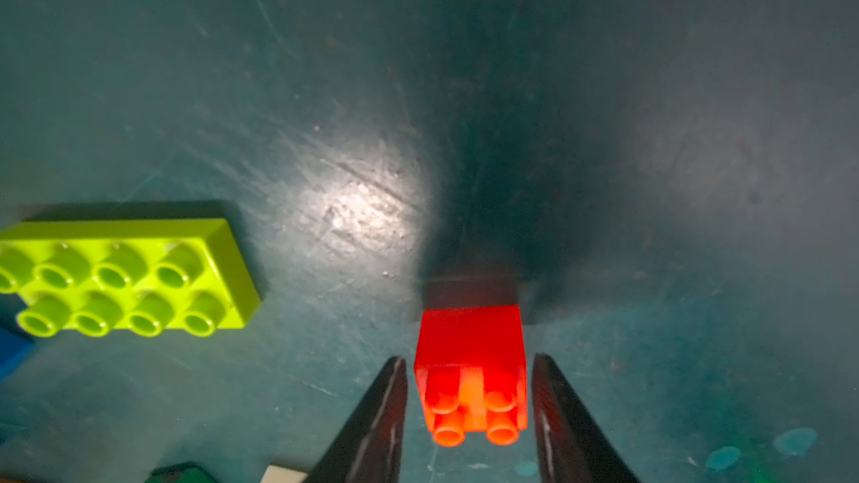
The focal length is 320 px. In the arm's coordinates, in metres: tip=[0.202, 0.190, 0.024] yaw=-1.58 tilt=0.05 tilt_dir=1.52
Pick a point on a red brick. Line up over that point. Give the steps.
Red brick: pixel (470, 335)
Going straight down, the gripper lands at: (461, 378)
Offset right in the picture ≈ 0.003 m
Offset up in the picture ≈ 0.012 m
Picture right, in the arm's axes = (cos(yaw), sin(yaw)) = (cos(-1.58), sin(-1.58)) = (-0.009, -1.000)
Picture up, in the arm's axes = (-sin(yaw), cos(yaw)) = (1.000, -0.009)
Move = offset right × picture right + offset up × picture up = 0.003 × (-0.009, -1.000) + 0.012 × (1.000, -0.009) = (0.012, -0.003) m
Target = tip + move = (0.202, 0.190) + (0.012, -0.003) = (0.214, 0.187) m
Distance to move = √(0.012² + (-0.003)²) = 0.012 m
Lined up to begin with (within 0.02 m)? 0.012 < 0.02, so yes
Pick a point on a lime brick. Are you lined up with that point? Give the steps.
Lime brick: pixel (123, 275)
Going straight down, the gripper lands at: (461, 378)
Offset right in the picture ≈ -0.089 m
Offset up in the picture ≈ 0.033 m
Picture right, in the arm's axes = (cos(yaw), sin(yaw)) = (cos(-1.58), sin(-1.58)) = (-0.009, -1.000)
Picture up, in the arm's axes = (-sin(yaw), cos(yaw)) = (1.000, -0.009)
Move = offset right × picture right + offset up × picture up = -0.089 × (-0.009, -1.000) + 0.033 × (1.000, -0.009) = (0.034, 0.089) m
Target = tip + move = (0.202, 0.190) + (0.034, 0.089) = (0.236, 0.279) m
Distance to move = √(0.034² + 0.089²) = 0.095 m
Lined up (within 0.02 m)? 0.095 ≥ 0.02, so no
